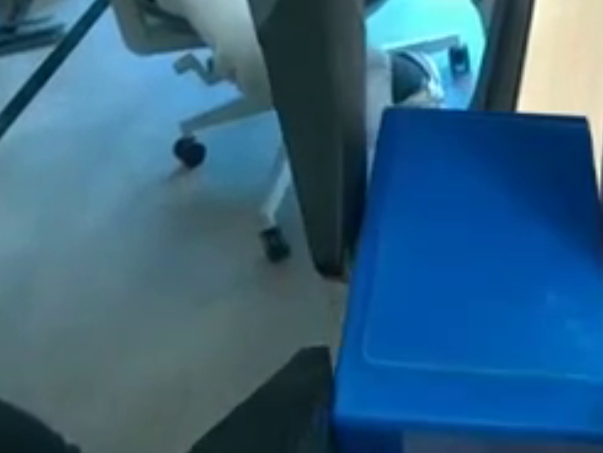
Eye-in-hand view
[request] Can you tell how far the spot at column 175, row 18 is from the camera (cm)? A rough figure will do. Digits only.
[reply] 135
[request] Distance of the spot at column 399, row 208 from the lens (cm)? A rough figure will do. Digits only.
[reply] 11
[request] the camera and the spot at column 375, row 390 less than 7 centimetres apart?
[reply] No.
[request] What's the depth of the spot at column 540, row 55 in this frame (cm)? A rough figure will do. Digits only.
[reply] 40
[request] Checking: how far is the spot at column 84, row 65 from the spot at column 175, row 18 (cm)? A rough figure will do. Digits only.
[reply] 102
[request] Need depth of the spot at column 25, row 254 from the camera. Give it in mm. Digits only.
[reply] 1757
